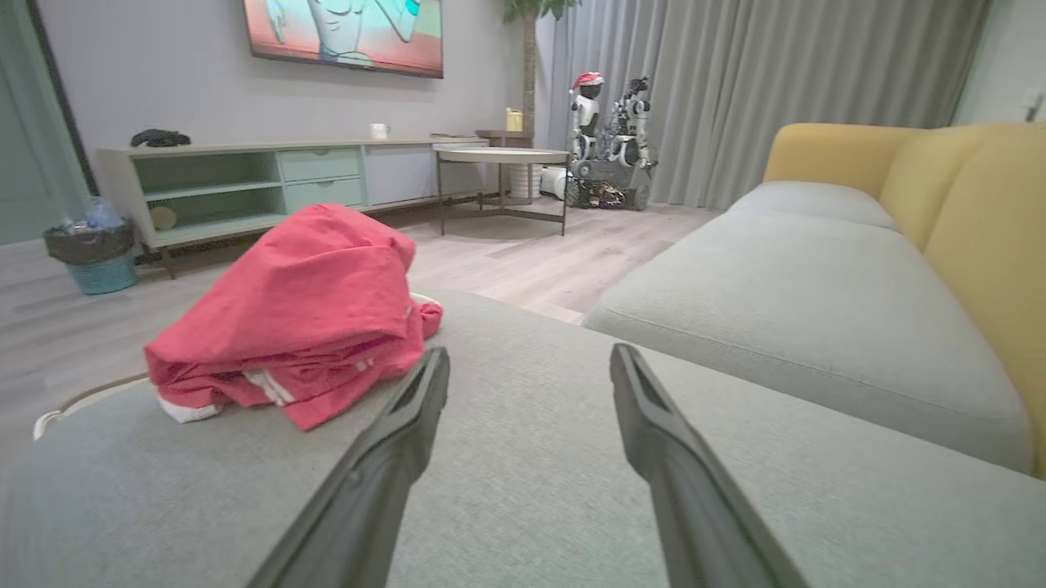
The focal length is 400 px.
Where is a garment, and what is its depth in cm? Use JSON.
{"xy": [302, 314], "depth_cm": 29.7}
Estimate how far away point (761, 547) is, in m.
0.056
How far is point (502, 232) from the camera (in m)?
2.460
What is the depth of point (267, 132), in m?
2.030
